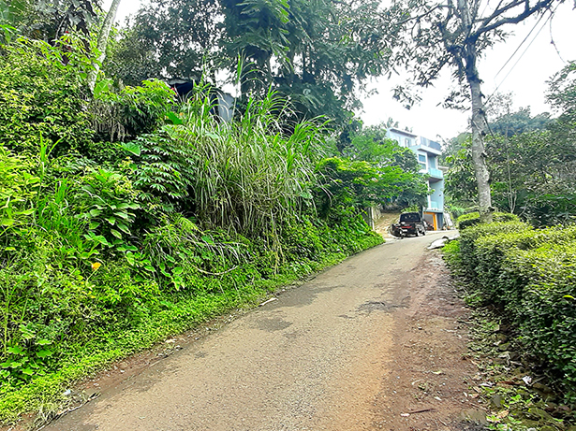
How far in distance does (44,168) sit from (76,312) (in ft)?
5.06

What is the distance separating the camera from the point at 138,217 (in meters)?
4.03

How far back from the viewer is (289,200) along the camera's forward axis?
19.4 ft

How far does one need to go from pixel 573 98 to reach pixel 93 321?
38.2ft

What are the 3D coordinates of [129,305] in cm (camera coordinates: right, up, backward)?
(-161, -91, -335)

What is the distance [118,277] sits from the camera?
336 cm

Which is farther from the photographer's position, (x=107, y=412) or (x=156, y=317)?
(x=156, y=317)

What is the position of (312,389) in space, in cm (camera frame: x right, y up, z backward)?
(16, -128, -259)

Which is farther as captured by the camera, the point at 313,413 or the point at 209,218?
the point at 209,218

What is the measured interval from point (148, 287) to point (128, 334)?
0.50 m

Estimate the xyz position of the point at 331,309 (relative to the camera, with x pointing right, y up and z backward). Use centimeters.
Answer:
(52, -122, -459)

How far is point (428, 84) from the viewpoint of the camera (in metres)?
10.9

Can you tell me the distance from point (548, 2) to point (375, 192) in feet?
21.3

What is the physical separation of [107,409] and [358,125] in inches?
504

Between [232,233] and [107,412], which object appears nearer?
[107,412]

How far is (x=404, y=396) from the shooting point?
8.15ft

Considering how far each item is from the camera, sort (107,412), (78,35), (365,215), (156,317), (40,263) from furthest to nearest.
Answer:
(365,215)
(78,35)
(156,317)
(40,263)
(107,412)

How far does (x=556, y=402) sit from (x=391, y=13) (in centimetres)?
1033

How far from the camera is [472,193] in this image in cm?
1321

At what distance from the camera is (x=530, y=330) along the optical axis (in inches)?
108

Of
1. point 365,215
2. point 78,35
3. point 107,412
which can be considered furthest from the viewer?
point 365,215

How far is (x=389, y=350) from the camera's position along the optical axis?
3.31 meters

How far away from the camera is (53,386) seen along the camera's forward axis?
2.36 m
